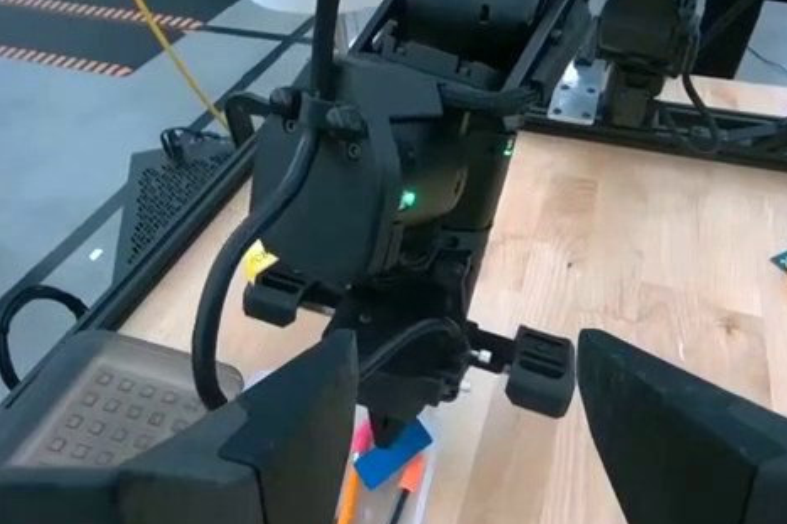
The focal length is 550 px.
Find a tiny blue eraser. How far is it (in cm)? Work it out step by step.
Position in the image: (380, 464)
Opposite edges: (361, 476), (428, 433)
Span in the image = √((428 - 361)² + (476 - 433)²) = 80 px
Real span ≈ 4.8 cm
Depth = focal length · real span / span in the image = 550 · 4.8 / 80 = 33.0 cm
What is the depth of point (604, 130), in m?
0.58
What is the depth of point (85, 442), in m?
0.36
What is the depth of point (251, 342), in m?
0.43
